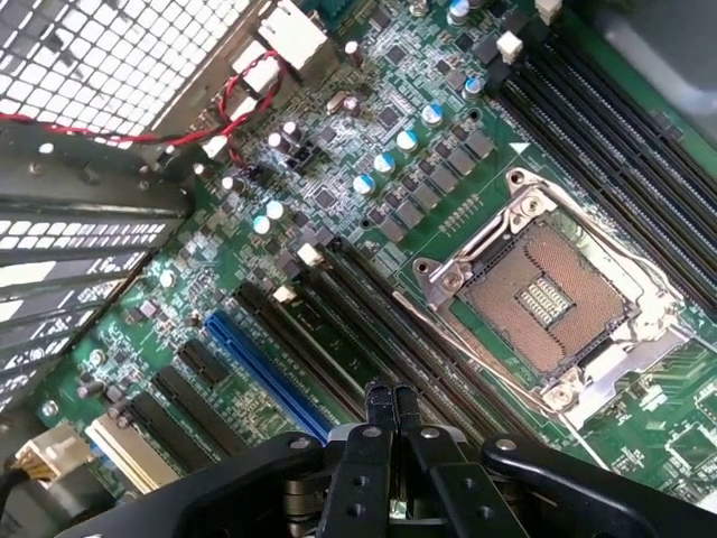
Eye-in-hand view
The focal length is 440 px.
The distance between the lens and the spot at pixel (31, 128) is 13 cm.
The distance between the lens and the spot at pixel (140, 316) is 22 cm.
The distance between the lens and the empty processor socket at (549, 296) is 19 cm.
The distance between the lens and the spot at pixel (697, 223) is 18 cm.
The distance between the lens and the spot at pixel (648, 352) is 18 cm.
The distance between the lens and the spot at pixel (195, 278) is 22 cm.
